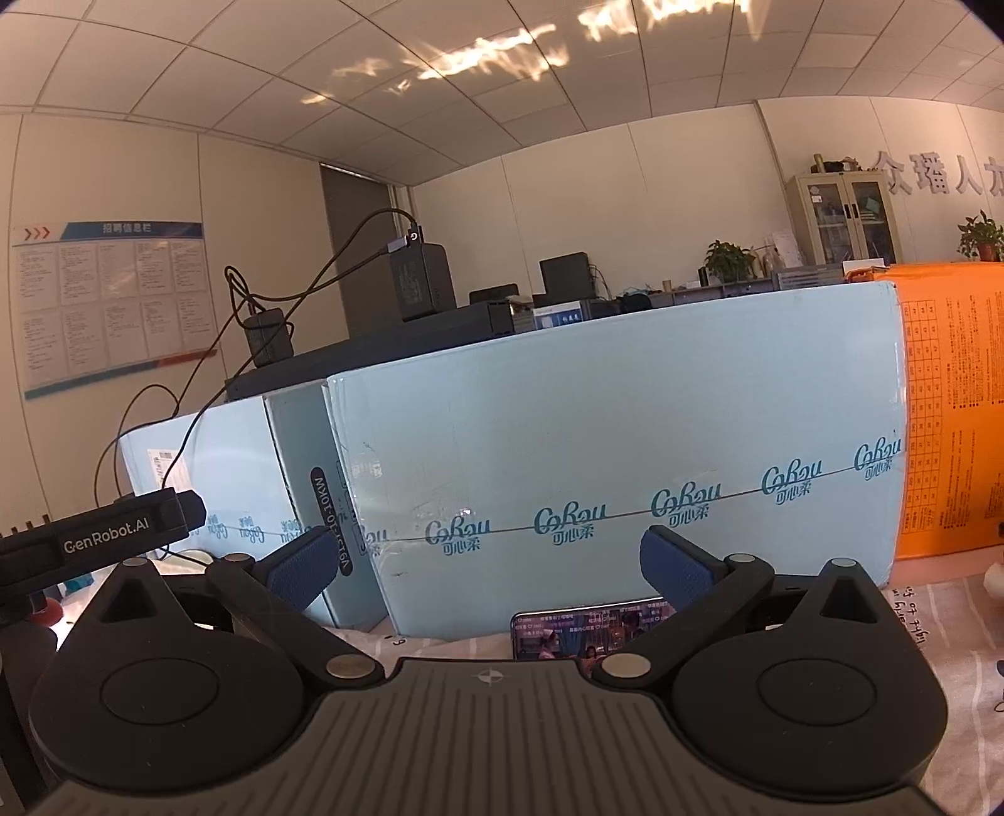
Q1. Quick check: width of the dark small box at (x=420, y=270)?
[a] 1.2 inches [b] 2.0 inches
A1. b

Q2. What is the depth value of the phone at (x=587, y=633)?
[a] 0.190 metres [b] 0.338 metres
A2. b

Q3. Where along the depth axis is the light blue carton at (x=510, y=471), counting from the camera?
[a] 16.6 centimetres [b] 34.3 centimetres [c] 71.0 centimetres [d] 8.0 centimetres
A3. b

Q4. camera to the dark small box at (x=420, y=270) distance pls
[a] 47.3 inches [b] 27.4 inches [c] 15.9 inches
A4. c

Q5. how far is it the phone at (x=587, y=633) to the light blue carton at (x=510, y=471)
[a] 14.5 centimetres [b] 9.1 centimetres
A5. a

